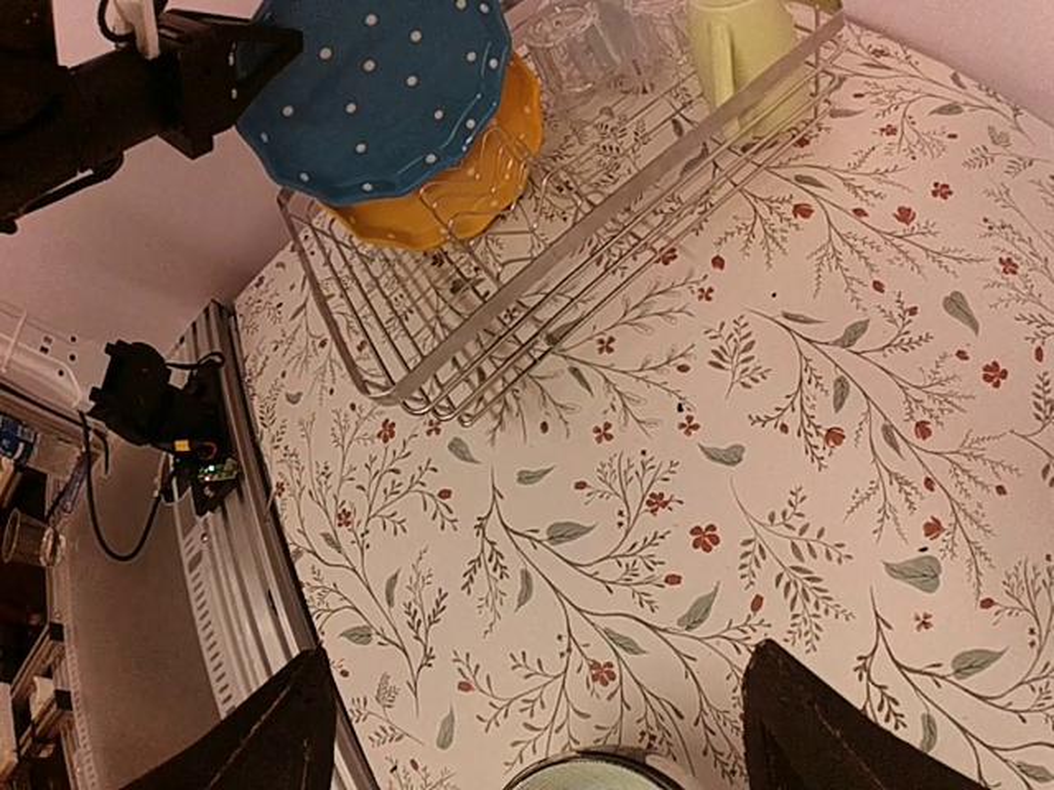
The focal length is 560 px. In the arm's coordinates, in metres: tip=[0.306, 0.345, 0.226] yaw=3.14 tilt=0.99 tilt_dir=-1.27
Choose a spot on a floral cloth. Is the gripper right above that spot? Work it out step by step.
Floral cloth: at (792, 445)
Where the gripper would land: (709, 657)
Offset right in the image ≈ 0.062 m
Offset up in the image ≈ 0.110 m
Image right, in the arm's axes = (cos(yaw), sin(yaw)) = (cos(3.14), sin(3.14)) = (-1.000, 0.002)
Image up, in the arm's axes = (-sin(yaw), cos(yaw)) = (-0.002, -1.000)
Move = offset right * image right + offset up * image up = 0.062 * (-1.000, 0.002) + 0.110 * (-0.002, -1.000) = (-0.062, -0.110) m
New position = tip + move = (0.306, 0.345) + (-0.062, -0.110) = (0.244, 0.235) m
Length of the move = sqrt((-0.062)^2 + (-0.110)^2) = 0.126 m
Lined up (within 0.02 m)? 0.126 >= 0.02, so no
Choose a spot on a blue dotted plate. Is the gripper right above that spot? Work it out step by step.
Blue dotted plate: at (389, 94)
Where the gripper would land: (709, 657)
Offset right in the image ≈ -0.128 m
Offset up in the image ≈ 0.348 m
Image right, in the arm's axes = (cos(yaw), sin(yaw)) = (cos(3.14), sin(3.14)) = (-1.000, 0.002)
Image up, in the arm's axes = (-sin(yaw), cos(yaw)) = (-0.002, -1.000)
Move = offset right * image right + offset up * image up = -0.128 * (-1.000, 0.002) + 0.348 * (-0.002, -1.000) = (0.127, -0.348) m
New position = tip + move = (0.306, 0.345) + (0.127, -0.348) = (0.433, -0.003) m
Length of the move = sqrt(0.127^2 + (-0.348)^2) = 0.370 m
Lined up (within 0.02 m)? 0.370 >= 0.02, so no
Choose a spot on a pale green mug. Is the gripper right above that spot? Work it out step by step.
Pale green mug: at (741, 37)
Where the gripper would land: (709, 657)
Offset right in the image ≈ 0.105 m
Offset up in the image ≈ 0.331 m
Image right, in the arm's axes = (cos(yaw), sin(yaw)) = (cos(3.14), sin(3.14)) = (-1.000, 0.002)
Image up, in the arm's axes = (-sin(yaw), cos(yaw)) = (-0.002, -1.000)
Move = offset right * image right + offset up * image up = 0.105 * (-1.000, 0.002) + 0.331 * (-0.002, -1.000) = (-0.106, -0.331) m
New position = tip + move = (0.306, 0.345) + (-0.106, -0.331) = (0.200, 0.014) m
Length of the move = sqrt((-0.106)^2 + (-0.331)^2) = 0.348 m
Lined up (within 0.02 m)? 0.348 >= 0.02, so no
